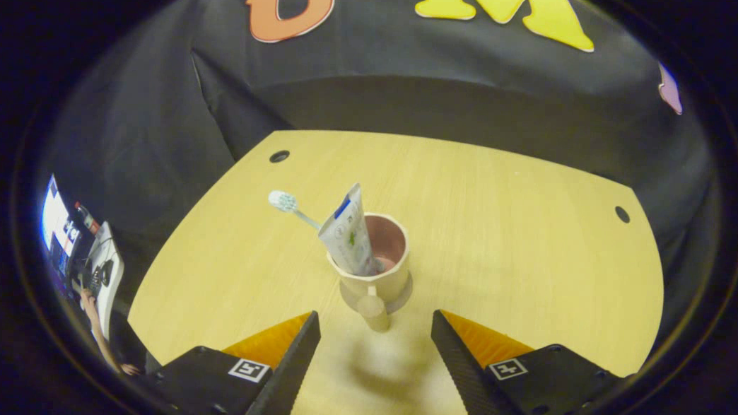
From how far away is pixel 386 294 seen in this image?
215 millimetres

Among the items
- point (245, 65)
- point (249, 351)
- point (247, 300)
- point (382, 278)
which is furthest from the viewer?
point (245, 65)

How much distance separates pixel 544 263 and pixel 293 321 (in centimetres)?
32.7

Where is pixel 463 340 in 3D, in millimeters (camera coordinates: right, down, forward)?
(50, 80, 94)

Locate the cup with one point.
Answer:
[383, 269]

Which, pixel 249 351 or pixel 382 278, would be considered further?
pixel 382 278

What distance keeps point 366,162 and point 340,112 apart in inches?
6.77

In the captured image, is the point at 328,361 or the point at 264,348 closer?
the point at 264,348

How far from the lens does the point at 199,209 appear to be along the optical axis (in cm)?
41.2

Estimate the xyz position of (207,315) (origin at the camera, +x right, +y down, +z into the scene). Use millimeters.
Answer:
(-250, 182, 240)

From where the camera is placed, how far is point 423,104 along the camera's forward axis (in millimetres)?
411

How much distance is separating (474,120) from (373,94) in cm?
21.9

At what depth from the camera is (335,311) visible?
0.808 feet

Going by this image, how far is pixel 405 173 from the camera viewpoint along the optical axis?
0.41 metres

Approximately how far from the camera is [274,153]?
525 millimetres

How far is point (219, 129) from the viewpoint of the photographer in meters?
0.65

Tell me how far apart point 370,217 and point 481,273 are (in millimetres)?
169

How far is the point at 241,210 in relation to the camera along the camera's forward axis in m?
0.39
